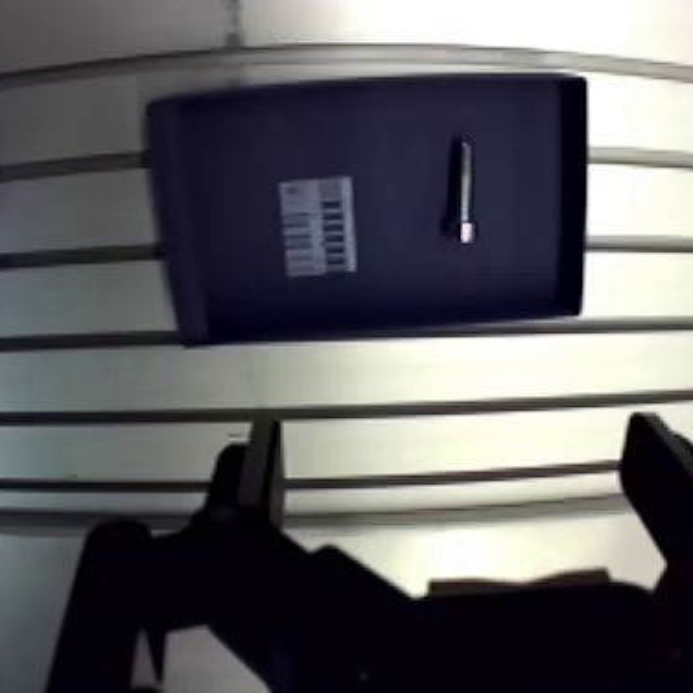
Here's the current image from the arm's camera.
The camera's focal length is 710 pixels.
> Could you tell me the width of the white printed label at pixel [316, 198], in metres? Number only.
0.036
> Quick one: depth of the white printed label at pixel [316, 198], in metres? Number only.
0.350
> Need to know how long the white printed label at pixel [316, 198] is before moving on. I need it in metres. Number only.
0.051
